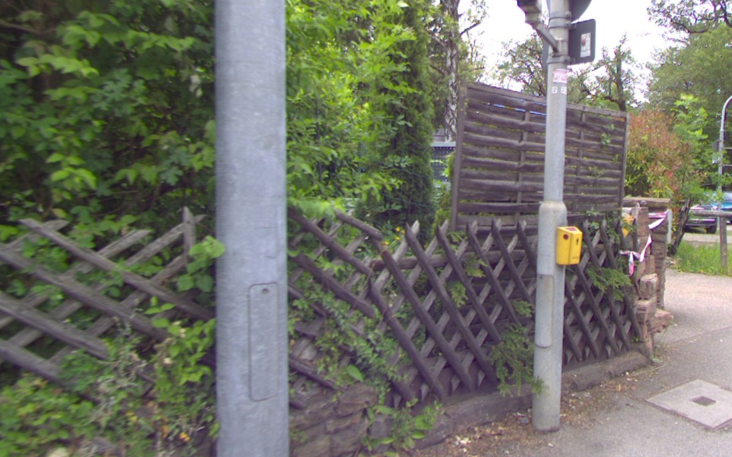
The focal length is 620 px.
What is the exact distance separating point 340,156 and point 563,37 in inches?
58.9

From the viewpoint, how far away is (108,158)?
2.78 m

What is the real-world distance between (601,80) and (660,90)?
11161 mm

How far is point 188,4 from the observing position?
2410mm

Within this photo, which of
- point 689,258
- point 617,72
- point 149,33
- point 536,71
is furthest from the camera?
point 536,71

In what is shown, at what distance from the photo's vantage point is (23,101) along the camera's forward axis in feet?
7.92

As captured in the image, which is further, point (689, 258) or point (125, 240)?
point (689, 258)

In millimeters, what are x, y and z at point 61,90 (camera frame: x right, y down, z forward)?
(-1047, -468, 2279)

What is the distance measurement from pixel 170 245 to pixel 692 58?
2080 inches

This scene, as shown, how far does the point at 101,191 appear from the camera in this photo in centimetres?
296

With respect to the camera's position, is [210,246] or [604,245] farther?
[604,245]

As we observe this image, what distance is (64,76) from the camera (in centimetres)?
252

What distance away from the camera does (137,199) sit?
2844 millimetres

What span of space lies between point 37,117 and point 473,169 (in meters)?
2.15

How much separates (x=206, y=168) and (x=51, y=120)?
3104mm

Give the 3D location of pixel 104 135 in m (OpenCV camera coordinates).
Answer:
(-1.04, -0.36, 2.61)

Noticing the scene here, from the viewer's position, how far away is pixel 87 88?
7.65ft

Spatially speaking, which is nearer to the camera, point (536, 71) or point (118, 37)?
point (118, 37)

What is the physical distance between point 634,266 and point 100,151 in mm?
3523

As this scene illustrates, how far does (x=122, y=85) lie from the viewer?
7.89 ft

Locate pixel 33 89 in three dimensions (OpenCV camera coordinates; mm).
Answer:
(-1178, -486, 2358)

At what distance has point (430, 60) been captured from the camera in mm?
4730

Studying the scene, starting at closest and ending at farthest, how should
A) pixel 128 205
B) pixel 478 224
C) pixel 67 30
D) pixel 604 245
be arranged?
pixel 67 30 → pixel 128 205 → pixel 478 224 → pixel 604 245
